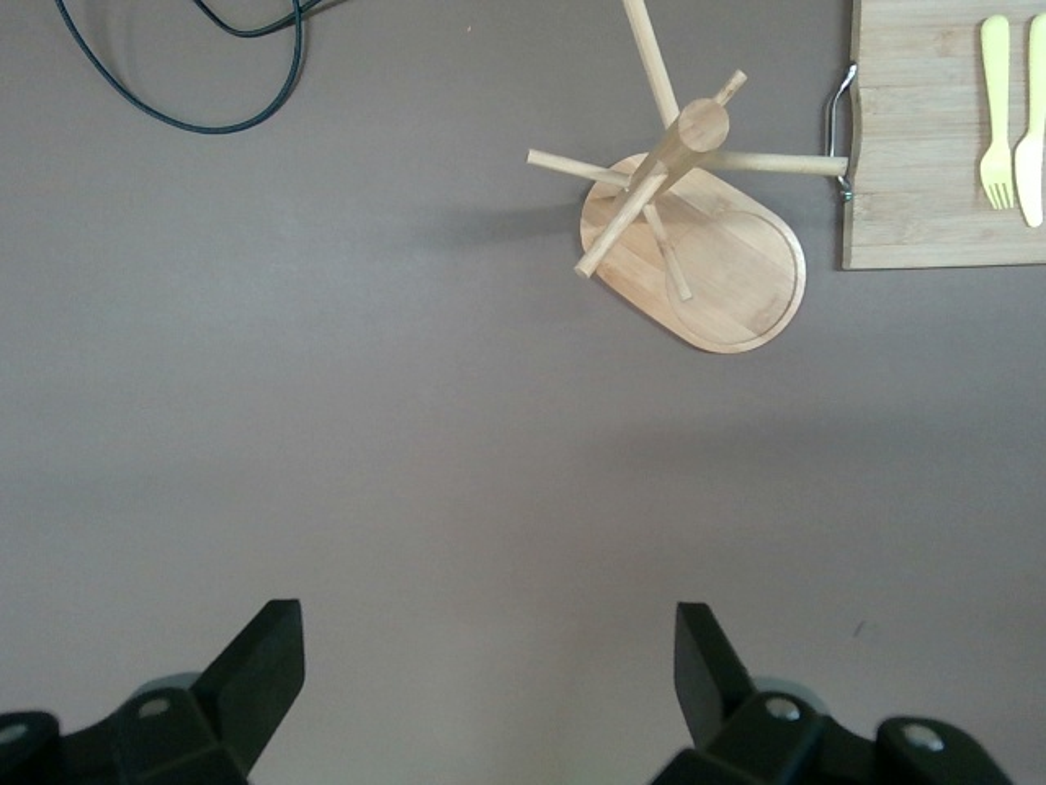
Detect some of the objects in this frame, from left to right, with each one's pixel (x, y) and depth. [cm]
- wooden mug tree: [703, 259], 57.9 cm
- wooden serving tray: [920, 136], 55.2 cm

